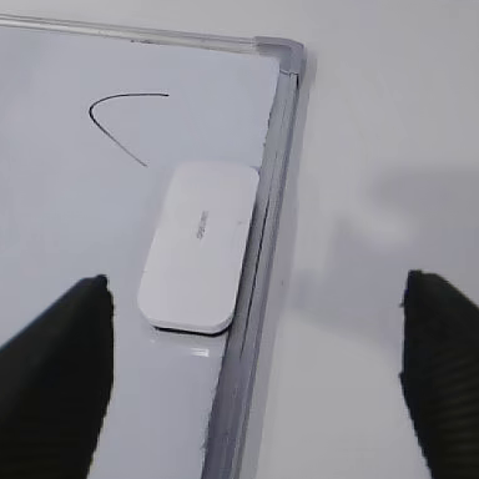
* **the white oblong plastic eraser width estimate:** 6.0 cm
